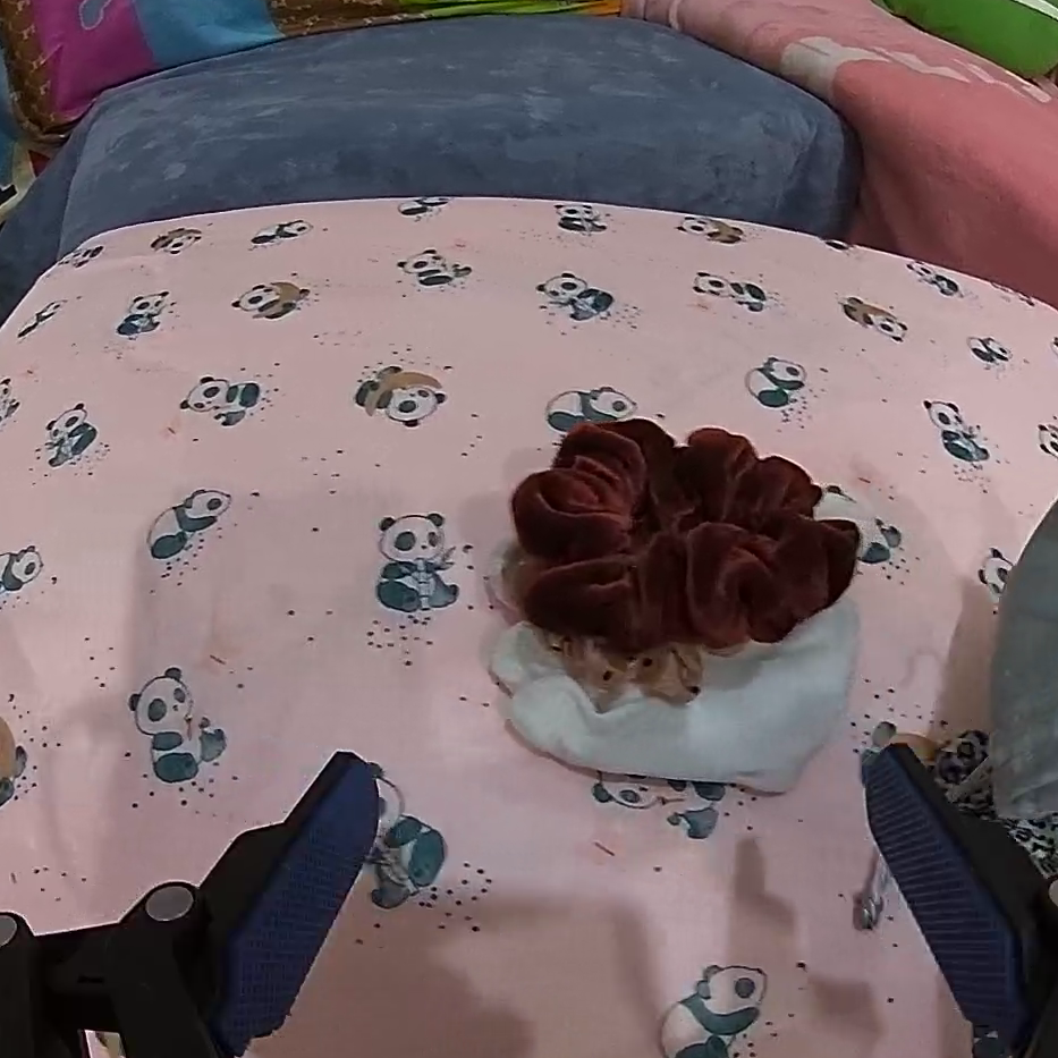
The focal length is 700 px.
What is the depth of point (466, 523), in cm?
21.3
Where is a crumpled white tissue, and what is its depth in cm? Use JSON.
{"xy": [721, 717], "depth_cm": 17.4}
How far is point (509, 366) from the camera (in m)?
0.257
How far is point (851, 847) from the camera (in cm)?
17.2
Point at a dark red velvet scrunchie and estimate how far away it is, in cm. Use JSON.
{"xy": [676, 538], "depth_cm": 15.6}
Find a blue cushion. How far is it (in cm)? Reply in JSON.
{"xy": [439, 127], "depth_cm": 41.0}
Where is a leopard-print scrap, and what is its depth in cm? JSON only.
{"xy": [1052, 839], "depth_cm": 16.2}
